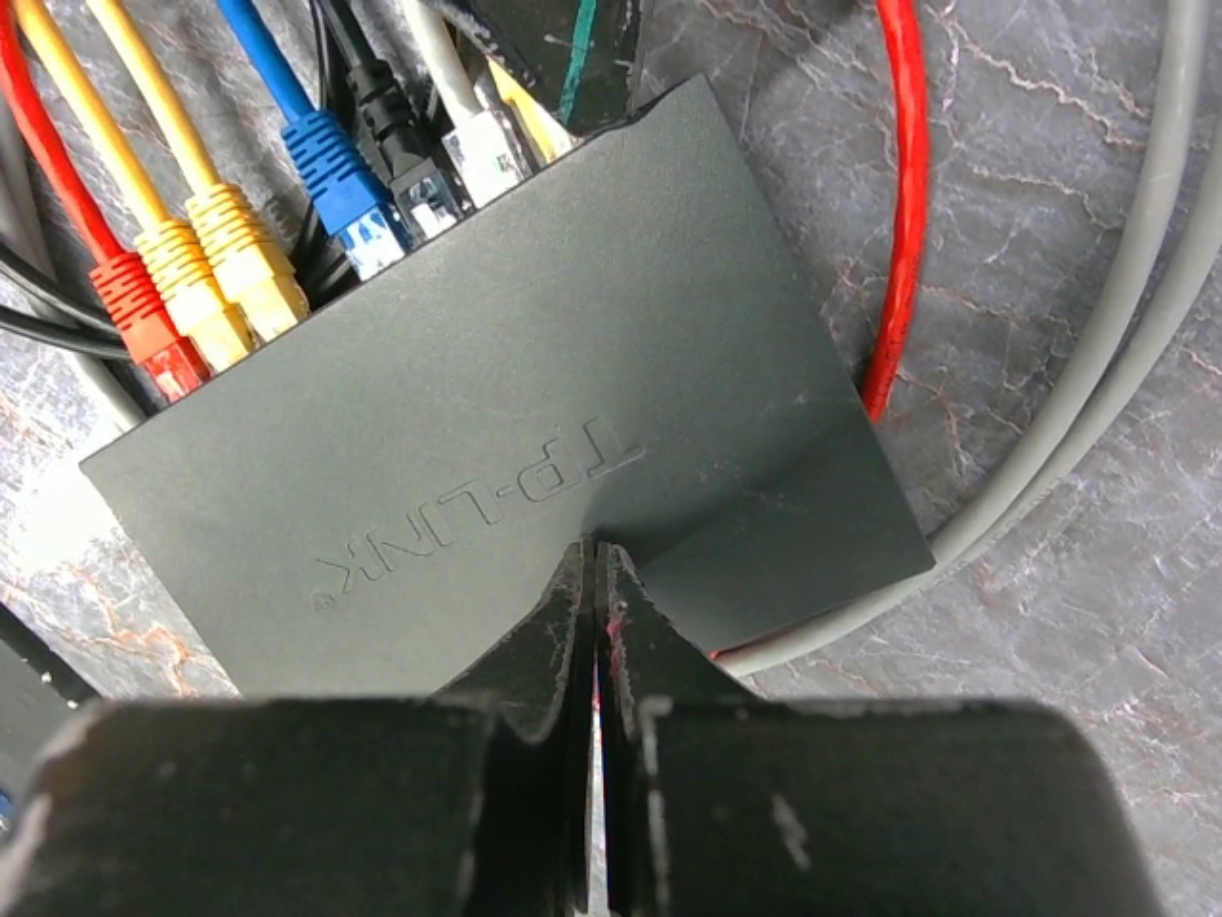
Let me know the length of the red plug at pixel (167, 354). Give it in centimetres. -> 3.2 centimeters
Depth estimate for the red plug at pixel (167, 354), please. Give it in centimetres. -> 16.6 centimeters
